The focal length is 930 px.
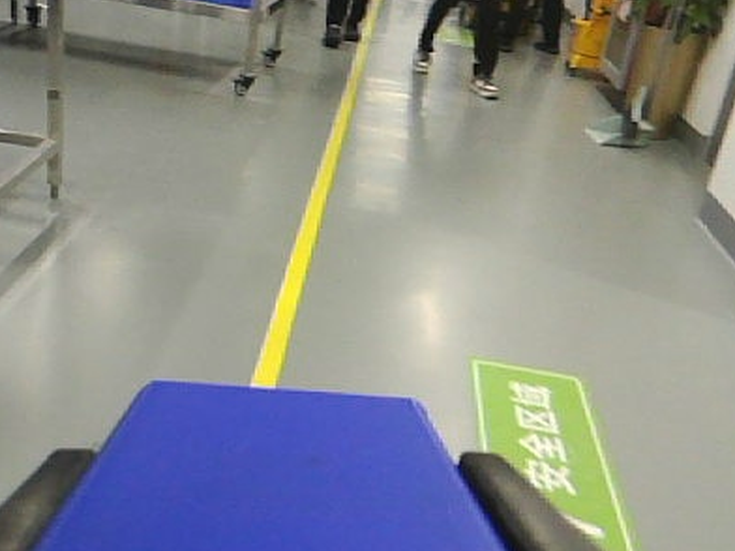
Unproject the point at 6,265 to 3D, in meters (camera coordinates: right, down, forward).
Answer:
(-0.949, -0.028, 2.380)

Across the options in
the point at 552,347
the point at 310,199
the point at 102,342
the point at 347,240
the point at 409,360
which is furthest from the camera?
the point at 310,199

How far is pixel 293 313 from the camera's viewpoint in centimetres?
241.5

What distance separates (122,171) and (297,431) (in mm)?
3186

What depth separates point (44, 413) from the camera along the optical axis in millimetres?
1822

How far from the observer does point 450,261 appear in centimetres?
293.1

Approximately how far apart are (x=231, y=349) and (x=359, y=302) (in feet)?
1.557

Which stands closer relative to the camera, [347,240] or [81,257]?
[81,257]

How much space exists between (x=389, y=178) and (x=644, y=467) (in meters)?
1.789

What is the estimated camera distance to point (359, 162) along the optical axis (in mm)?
3716

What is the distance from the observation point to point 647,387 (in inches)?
94.38

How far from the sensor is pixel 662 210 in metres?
3.778

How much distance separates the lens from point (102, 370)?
2010 mm

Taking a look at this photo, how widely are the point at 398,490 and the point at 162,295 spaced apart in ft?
7.684

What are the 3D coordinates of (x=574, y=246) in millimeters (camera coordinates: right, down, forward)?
(697, -98, 3238)

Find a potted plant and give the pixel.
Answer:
(683, 2)

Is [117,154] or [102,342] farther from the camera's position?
[117,154]

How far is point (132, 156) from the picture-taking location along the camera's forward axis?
3.318 meters
